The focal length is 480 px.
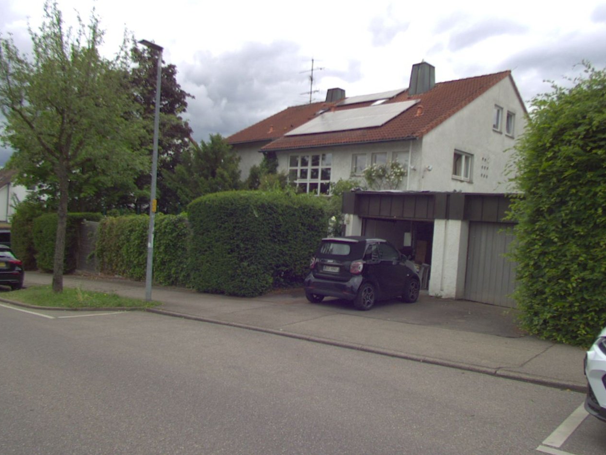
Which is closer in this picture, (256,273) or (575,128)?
(575,128)

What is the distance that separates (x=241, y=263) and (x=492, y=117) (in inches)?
576

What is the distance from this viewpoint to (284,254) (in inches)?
504

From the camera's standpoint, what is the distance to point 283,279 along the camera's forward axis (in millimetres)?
13825

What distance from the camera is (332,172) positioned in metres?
24.9

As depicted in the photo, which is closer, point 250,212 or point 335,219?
point 250,212

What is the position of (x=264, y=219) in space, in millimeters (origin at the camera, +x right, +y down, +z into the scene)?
(-959, -206, 12151)

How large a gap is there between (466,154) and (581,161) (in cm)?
1308

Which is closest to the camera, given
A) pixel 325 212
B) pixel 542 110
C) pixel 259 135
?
pixel 542 110

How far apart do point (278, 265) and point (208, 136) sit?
524 inches

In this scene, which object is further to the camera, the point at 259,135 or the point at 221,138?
the point at 259,135

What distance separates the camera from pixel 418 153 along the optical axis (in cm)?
1759

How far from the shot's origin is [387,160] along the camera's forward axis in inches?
728

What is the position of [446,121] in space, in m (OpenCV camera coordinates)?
(5.57, -4.00, 18.62)

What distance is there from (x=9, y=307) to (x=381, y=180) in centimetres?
1296

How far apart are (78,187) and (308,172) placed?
12780 millimetres

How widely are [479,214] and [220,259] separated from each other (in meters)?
6.76

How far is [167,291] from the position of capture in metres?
14.5

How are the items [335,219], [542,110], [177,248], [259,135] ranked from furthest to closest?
[259,135] > [335,219] > [177,248] > [542,110]

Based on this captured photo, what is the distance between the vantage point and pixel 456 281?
12363 mm

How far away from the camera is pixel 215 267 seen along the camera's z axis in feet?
41.9

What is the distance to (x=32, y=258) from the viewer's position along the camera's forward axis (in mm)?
22741

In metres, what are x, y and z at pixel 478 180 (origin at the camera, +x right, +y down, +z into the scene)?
(7.58, -1.96, 20.71)
